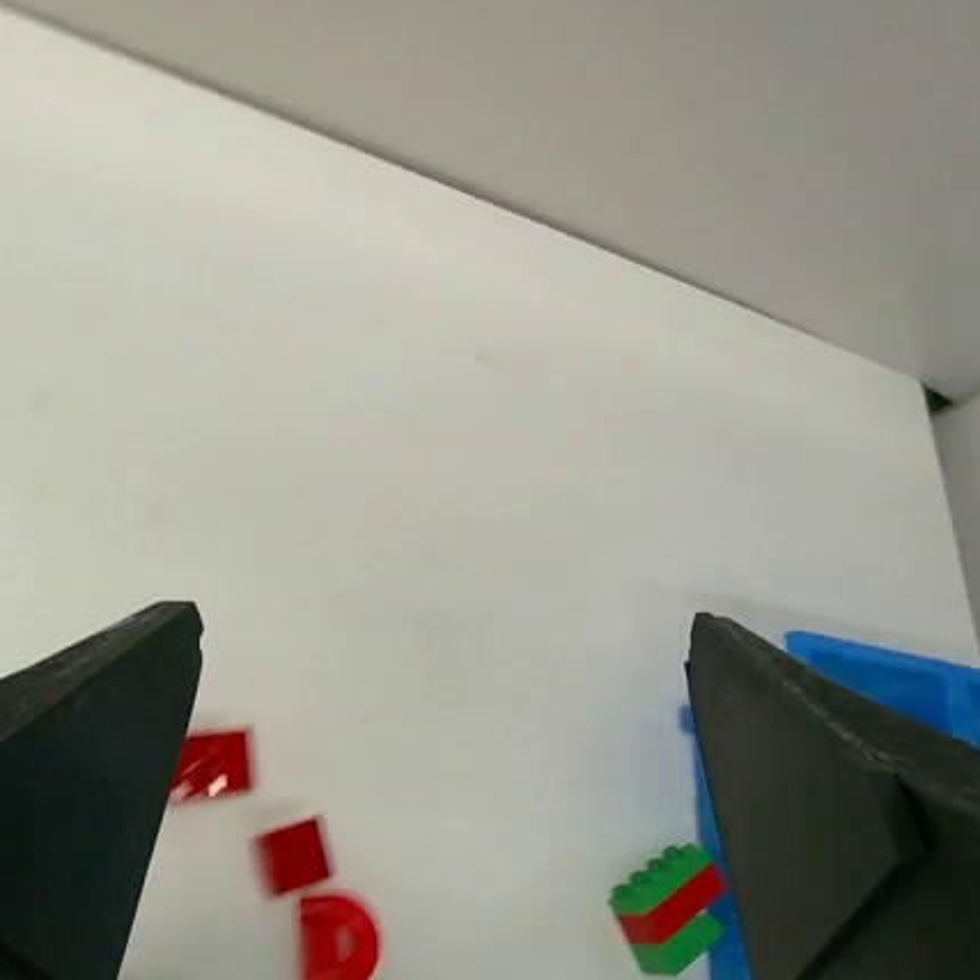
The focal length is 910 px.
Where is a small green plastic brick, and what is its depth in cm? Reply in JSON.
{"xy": [666, 875], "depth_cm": 54.1}
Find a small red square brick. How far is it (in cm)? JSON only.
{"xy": [294, 852], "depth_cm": 45.0}
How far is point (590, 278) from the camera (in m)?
0.731
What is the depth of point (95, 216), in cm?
53.6
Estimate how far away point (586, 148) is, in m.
0.659
